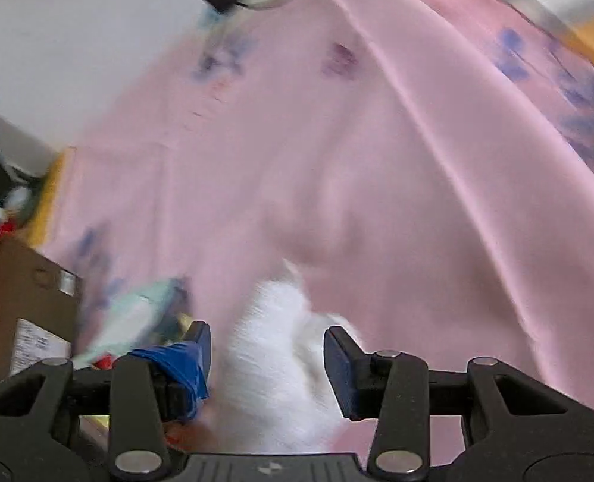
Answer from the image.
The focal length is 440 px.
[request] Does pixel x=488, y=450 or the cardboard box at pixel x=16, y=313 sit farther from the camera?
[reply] the cardboard box at pixel x=16, y=313
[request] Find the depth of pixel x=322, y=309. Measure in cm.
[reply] around 25.2 cm
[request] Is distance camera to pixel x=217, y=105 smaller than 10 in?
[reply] nope
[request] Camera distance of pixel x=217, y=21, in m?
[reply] around 0.525 m
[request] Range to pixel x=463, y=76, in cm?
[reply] around 27.1 cm
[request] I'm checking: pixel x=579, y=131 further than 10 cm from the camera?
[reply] yep
